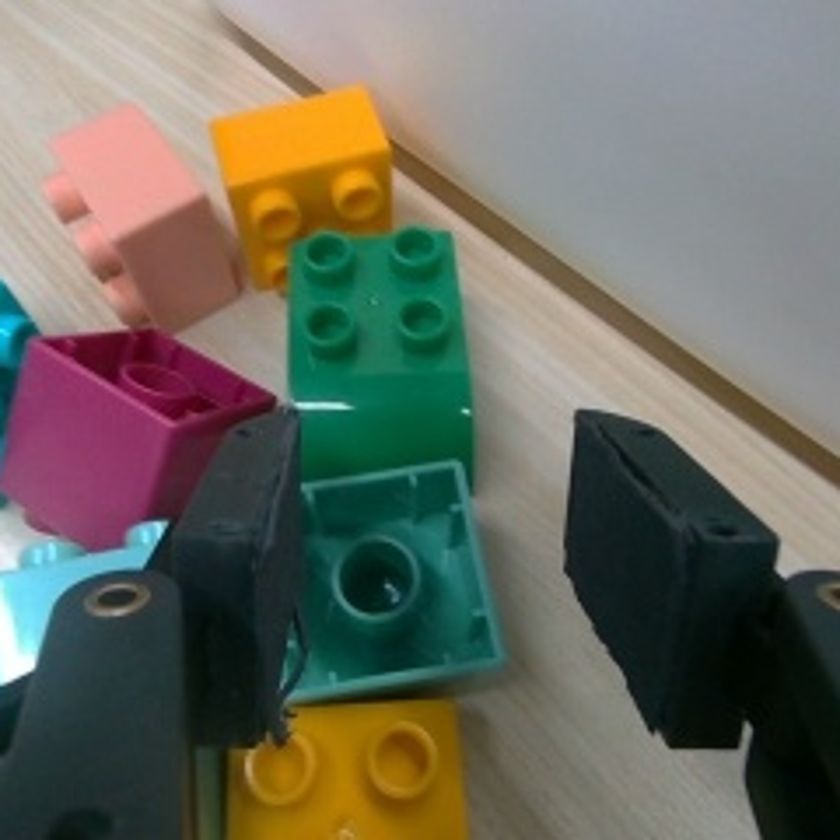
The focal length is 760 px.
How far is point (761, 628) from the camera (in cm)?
6.9
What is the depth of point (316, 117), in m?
0.144
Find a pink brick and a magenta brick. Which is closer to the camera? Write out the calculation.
Pink brick: pixel (127, 194), depth ≈ 13.8 cm
Magenta brick: pixel (127, 411), depth ≈ 11.7 cm
Comparison: 11.7 < 13.8
Closer to the camera: magenta brick
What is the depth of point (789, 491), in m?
0.137
